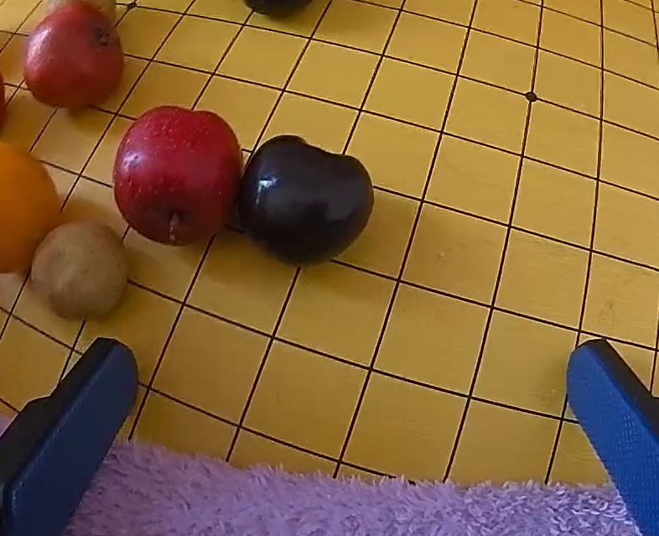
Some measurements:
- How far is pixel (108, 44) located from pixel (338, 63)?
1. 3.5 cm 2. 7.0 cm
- 2. 7.0 cm
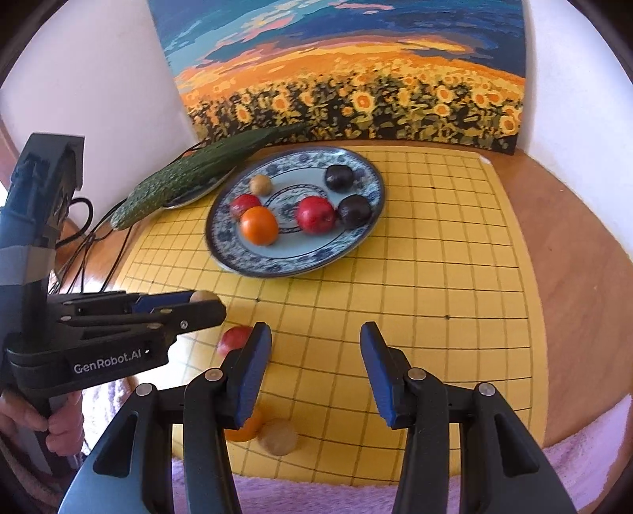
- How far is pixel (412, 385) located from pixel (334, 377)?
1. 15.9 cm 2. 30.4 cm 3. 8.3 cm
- 3. 8.3 cm
